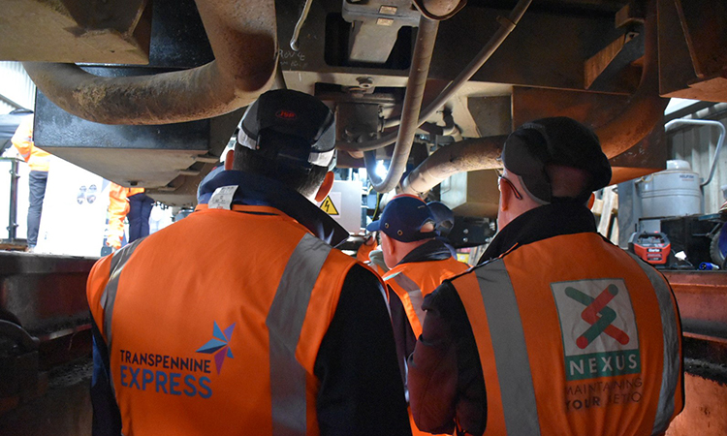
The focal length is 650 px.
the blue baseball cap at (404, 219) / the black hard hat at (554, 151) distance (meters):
0.96
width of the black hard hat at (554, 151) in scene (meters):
0.23
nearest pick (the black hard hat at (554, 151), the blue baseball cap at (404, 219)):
black hard hat
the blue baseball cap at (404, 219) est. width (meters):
0.17
